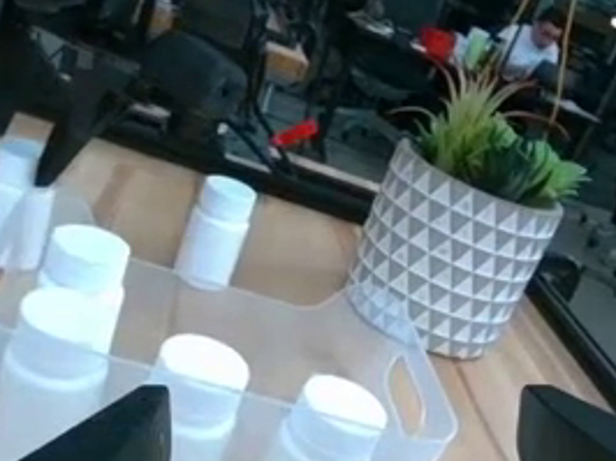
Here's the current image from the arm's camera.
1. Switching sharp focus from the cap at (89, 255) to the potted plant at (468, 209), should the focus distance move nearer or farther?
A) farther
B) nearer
A
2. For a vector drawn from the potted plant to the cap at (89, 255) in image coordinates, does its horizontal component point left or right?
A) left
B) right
A
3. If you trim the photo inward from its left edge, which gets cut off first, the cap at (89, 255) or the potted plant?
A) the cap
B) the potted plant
A
